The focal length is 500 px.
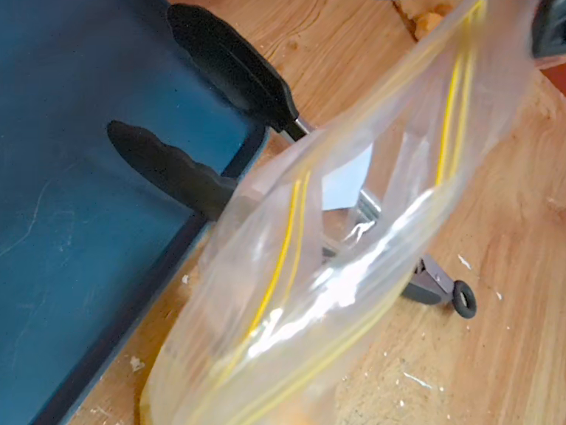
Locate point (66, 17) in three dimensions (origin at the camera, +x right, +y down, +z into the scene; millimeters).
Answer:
(-127, -107, 275)

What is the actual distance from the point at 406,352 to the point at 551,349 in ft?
0.449

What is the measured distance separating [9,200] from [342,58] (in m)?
0.283

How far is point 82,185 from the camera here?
23.6 centimetres

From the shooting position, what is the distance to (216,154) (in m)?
0.297

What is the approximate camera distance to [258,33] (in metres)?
0.372

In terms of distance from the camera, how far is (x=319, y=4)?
1.409 ft

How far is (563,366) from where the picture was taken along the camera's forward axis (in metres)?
0.399

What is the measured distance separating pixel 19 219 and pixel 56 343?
0.057 metres

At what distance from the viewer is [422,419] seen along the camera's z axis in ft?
1.002

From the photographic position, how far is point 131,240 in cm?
24.0

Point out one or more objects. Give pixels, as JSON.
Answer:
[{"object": "resealable bag", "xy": [330, 272]}]

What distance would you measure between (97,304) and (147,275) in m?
0.030

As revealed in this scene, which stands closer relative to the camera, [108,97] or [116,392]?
[116,392]

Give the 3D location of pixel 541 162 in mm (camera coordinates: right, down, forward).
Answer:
(217, -38, 508)

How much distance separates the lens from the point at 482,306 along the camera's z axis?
0.379 m

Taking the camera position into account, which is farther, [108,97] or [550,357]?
[550,357]

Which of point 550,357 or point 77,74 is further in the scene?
point 550,357
